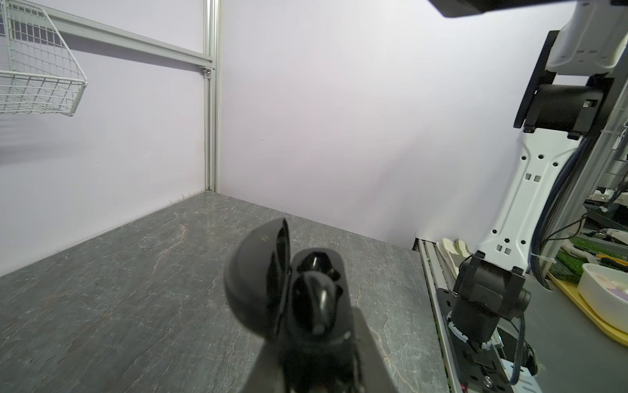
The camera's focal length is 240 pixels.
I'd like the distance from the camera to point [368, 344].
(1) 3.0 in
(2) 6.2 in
1
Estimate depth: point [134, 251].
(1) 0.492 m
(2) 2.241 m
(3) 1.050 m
1
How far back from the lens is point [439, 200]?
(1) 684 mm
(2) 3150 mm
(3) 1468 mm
1
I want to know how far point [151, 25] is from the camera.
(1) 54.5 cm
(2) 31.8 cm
1
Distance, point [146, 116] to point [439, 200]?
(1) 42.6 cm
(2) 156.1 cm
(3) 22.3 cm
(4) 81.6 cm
4
